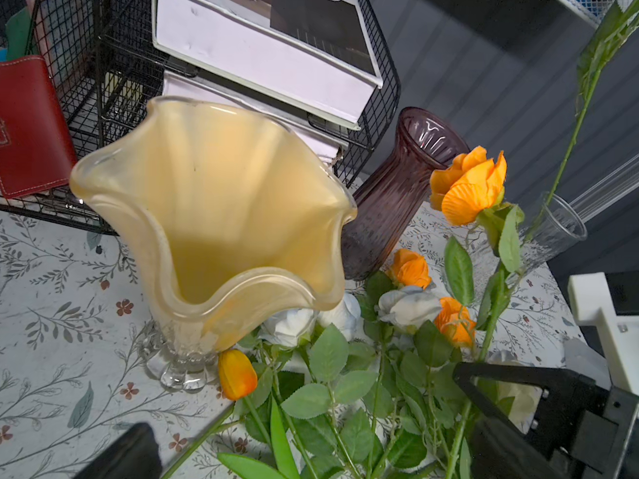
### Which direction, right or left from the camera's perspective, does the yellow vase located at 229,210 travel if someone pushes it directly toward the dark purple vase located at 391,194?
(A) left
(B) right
B

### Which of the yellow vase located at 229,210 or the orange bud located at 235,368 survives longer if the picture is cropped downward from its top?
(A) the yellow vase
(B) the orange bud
B

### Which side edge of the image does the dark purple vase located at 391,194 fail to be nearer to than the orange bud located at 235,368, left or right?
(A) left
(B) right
A

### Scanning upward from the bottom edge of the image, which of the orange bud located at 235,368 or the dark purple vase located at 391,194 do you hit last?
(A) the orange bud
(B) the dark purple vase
B

